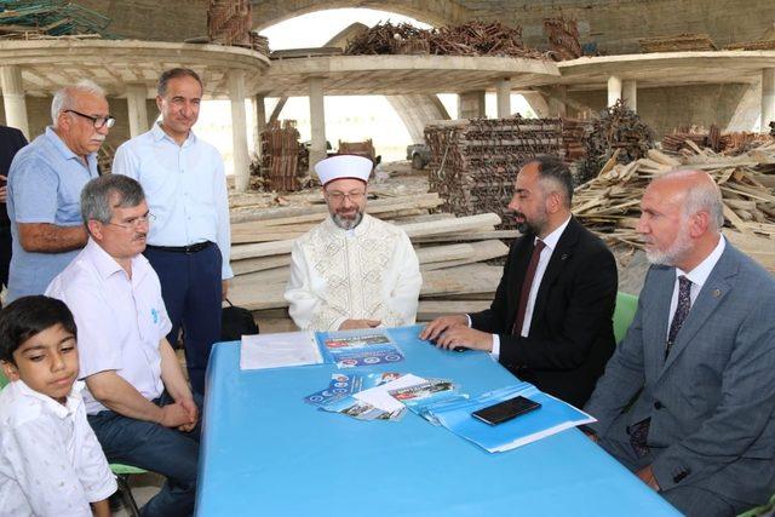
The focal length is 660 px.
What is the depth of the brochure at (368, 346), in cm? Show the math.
Edge pixels: (327, 352), (395, 344)
Real span parallel to the image plane ≈ 32.1 cm
Apparent span = sqrt((395 - 327)^2 + (352 - 344)^2) = 68 px
Distance from the camera = focal length * real span / apparent span = 660 * 32.1 / 68 = 311.6 cm
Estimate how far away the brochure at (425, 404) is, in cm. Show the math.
Edge pixels: (398, 389), (438, 424)
Real span parallel to the image plane ≈ 19.9 cm
Apparent span = sqrt((438 - 398)^2 + (424 - 389)^2) = 53 px
Distance from the camera = focal length * real span / apparent span = 660 * 19.9 / 53 = 247.8 cm
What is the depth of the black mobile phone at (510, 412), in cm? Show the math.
Edge pixels: (479, 421), (534, 401)
Real span parallel to the image plane ≈ 20.3 cm
Apparent span = sqrt((534 - 479)^2 + (421 - 401)^2) = 59 px
Distance from the camera = focal length * real span / apparent span = 660 * 20.3 / 59 = 227.1 cm
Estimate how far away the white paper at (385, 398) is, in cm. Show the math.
Edge pixels: (365, 404), (427, 380)
Real span parallel to the image plane ≈ 24.7 cm
Apparent span = sqrt((427 - 365)^2 + (404 - 380)^2) = 66 px
Distance from the camera = focal length * real span / apparent span = 660 * 24.7 / 66 = 247.0 cm
